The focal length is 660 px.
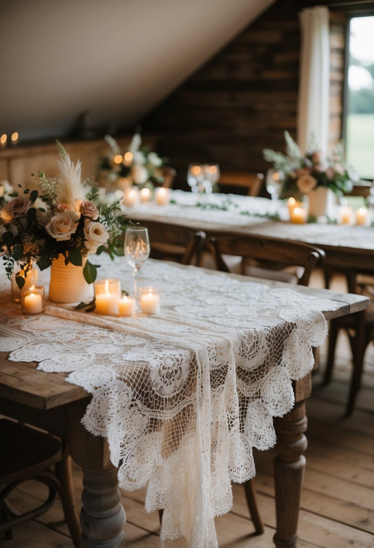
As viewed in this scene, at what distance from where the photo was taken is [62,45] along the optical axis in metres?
4.70

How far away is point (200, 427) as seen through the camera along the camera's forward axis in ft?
4.82

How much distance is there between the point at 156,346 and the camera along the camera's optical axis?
5.04 ft

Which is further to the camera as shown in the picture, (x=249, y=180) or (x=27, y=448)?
(x=249, y=180)

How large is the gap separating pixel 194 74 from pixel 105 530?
17.9ft

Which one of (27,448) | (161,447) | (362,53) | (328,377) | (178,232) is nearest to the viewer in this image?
(161,447)

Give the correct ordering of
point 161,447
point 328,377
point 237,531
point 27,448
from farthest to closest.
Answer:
point 328,377, point 237,531, point 27,448, point 161,447

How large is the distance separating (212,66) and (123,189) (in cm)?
249

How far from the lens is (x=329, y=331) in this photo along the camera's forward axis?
140 inches

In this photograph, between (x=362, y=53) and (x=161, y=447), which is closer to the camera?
(x=161, y=447)

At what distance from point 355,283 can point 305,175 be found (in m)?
0.63

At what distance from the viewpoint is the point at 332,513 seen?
2.20 metres

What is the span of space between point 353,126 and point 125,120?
87.0 inches

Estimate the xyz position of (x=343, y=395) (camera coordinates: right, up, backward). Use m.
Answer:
(0.74, -0.58, -3.15)

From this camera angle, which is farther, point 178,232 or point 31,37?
point 31,37

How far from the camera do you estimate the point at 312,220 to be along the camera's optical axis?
3.39m

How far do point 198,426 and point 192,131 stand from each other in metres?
5.23

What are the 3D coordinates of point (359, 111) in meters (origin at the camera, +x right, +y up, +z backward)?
(1.47, 1.39, -5.64)

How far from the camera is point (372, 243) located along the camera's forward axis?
287cm

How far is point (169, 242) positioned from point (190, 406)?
1409 mm

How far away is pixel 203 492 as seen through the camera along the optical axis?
145 centimetres

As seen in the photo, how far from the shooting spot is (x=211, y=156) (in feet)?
20.7

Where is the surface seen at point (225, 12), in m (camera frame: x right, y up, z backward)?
(0.31, 2.10, -5.33)
